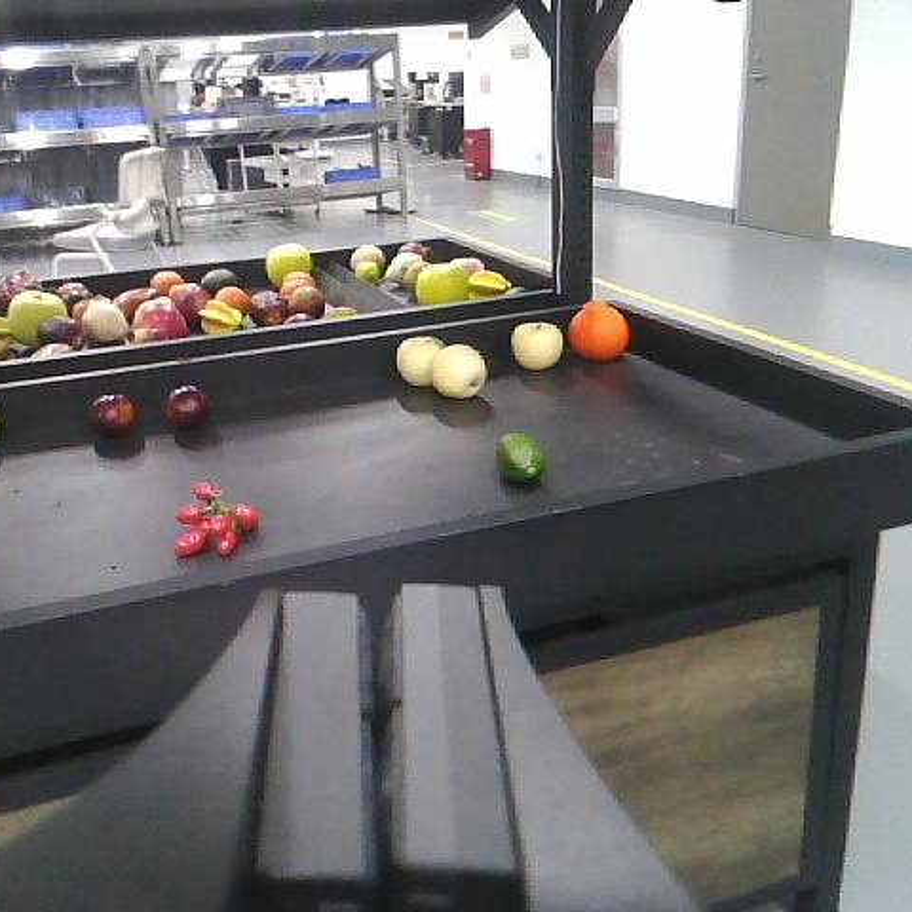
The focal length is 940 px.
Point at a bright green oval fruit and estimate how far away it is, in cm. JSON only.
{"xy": [519, 455], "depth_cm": 105.5}
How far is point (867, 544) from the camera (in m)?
1.061
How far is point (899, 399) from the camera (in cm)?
103.9
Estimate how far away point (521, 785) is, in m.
0.083
